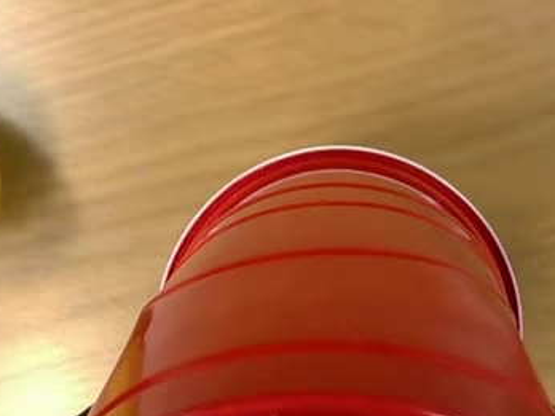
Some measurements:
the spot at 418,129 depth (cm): 22
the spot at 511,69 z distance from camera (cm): 22
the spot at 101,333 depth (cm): 23
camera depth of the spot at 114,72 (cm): 23
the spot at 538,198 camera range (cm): 21
